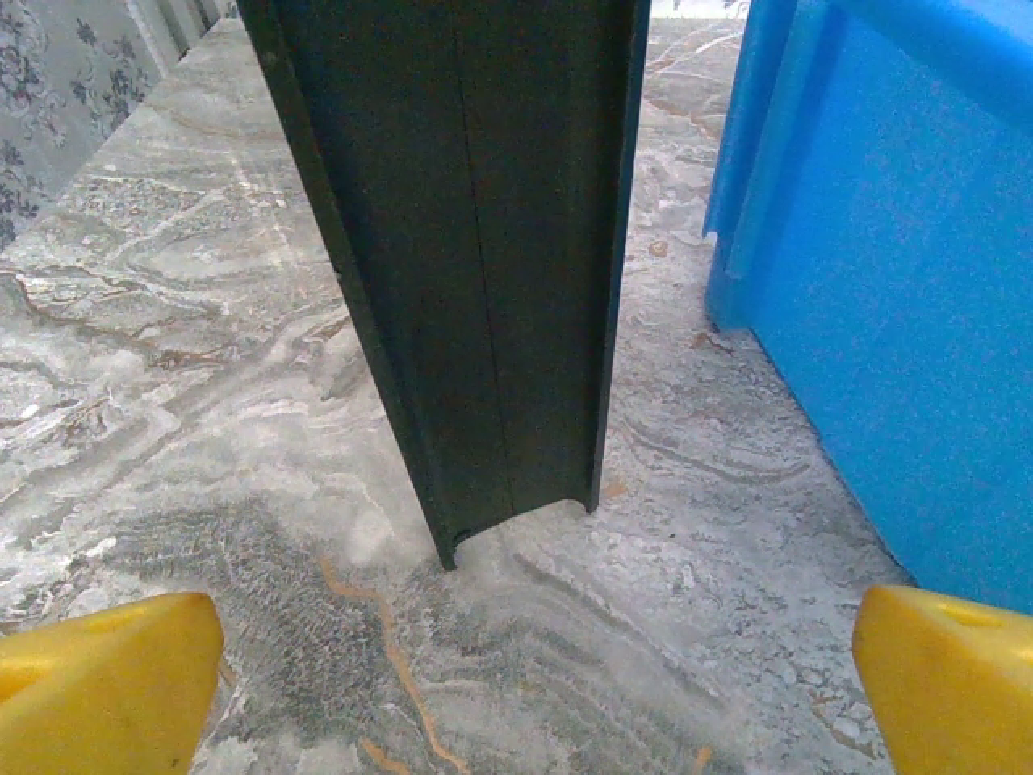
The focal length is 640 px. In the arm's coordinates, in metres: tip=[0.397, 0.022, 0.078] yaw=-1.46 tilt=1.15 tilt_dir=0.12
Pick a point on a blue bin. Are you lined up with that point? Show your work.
Blue bin: pixel (869, 217)
Going straight down, the gripper lands at: (540, 723)
Error right in the picture ≈ 0.072 m
Error up in the picture ≈ 0.080 m
Picture right, in the arm's axes = (cos(yaw), sin(yaw)) = (cos(-1.46), sin(-1.46)) = (0.111, -0.994)
Picture up, in the arm's axes = (-sin(yaw), cos(yaw)) = (0.994, 0.111)
Move = error right × picture right + error up × picture up = 0.072 × (0.111, -0.994) + 0.080 × (0.994, 0.111) = (0.088, -0.063) m
Target = tip + move = (0.397, 0.022) + (0.088, -0.063) = (0.485, -0.041) m
Distance to move = √(0.088² + (-0.063)²) = 0.108 m
Lined up (within 0.02 m)? 0.108 ≥ 0.02, so no
